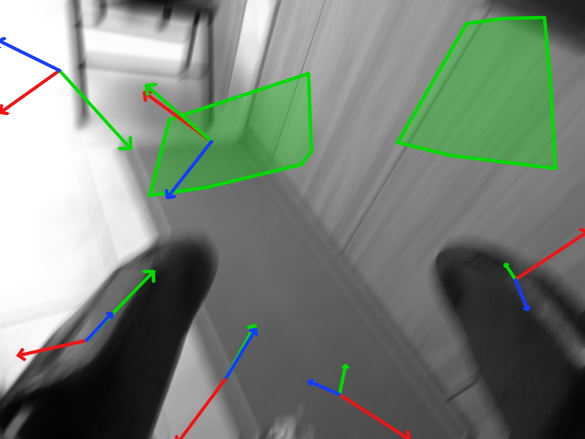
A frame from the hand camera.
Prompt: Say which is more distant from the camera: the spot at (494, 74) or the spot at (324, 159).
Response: the spot at (324, 159)

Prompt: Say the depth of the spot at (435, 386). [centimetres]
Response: 109.4 cm

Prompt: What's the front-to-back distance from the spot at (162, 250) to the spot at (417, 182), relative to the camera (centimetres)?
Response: 94.4 cm

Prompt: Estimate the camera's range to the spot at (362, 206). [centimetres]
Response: 121.6 cm

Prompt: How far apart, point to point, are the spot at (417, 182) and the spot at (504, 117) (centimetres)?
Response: 26.7 cm

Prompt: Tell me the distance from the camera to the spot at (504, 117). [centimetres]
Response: 83.7 cm

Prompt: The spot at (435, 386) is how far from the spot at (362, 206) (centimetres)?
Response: 58.3 cm

